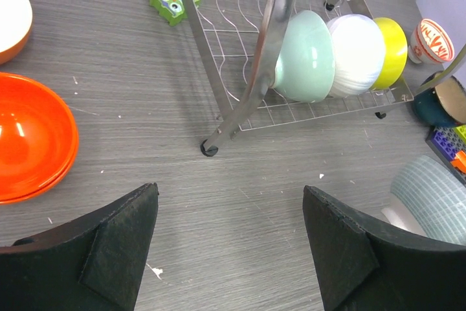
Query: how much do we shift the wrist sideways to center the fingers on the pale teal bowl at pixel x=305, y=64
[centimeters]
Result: 8.8 to the right
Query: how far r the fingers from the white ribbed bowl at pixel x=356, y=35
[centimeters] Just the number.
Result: 31.6
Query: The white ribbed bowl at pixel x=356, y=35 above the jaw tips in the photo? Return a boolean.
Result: True
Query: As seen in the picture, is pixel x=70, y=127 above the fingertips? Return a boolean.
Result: True
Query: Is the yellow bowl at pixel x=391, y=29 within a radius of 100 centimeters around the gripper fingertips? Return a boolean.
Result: True
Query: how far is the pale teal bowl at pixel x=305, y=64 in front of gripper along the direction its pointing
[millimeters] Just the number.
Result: 215
